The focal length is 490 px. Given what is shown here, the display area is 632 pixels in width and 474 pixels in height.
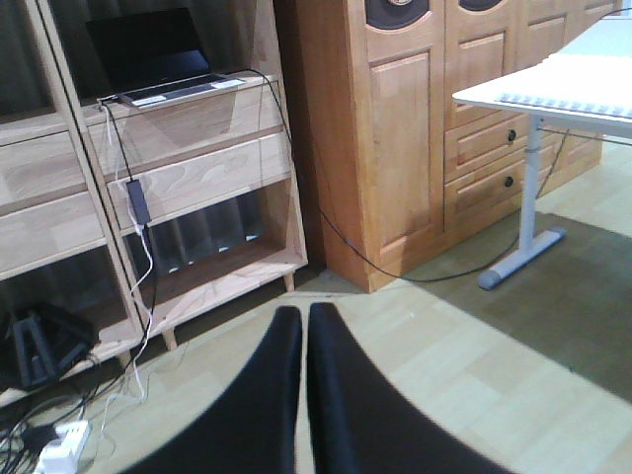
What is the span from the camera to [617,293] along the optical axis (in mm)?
1569

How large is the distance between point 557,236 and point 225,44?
141.2 centimetres

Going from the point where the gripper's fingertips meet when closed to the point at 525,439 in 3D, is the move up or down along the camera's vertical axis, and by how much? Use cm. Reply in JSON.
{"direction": "down", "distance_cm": 48.7}

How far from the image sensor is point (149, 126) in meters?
1.295

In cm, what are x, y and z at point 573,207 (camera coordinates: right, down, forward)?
(115.3, -3.7, 210.5)

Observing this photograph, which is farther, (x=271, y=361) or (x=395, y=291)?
(x=395, y=291)

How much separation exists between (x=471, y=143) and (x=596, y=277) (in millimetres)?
620

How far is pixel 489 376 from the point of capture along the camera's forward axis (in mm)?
1329

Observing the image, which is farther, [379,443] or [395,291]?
[395,291]

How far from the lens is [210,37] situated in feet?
5.456

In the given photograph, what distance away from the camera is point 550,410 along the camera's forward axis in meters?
1.208

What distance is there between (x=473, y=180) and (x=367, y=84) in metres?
0.707

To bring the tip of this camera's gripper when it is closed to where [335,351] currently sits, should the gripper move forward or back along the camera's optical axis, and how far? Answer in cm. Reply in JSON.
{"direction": "back", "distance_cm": 2.8}

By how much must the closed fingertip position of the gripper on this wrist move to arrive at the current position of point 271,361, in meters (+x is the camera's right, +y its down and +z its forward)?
(-0.006, -0.004, -0.031)

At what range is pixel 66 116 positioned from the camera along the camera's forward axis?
1178mm

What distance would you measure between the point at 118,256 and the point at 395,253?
3.024 feet

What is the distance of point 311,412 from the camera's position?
0.099 meters

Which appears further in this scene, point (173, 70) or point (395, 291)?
point (395, 291)

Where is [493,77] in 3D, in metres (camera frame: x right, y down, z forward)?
(0.689, -0.504, 1.783)

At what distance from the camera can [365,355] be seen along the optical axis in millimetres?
92

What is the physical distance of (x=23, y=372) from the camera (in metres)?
1.300

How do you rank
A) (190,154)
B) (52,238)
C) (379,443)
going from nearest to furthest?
1. (379,443)
2. (52,238)
3. (190,154)

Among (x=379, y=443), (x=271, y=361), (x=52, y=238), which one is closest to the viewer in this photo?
(x=379, y=443)

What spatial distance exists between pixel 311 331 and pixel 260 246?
1.795 metres

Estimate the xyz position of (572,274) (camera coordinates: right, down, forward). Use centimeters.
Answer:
(92.4, 19.7, 169.3)

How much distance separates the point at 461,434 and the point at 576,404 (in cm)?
30.0

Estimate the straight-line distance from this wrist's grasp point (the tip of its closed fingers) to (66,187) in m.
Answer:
1.254
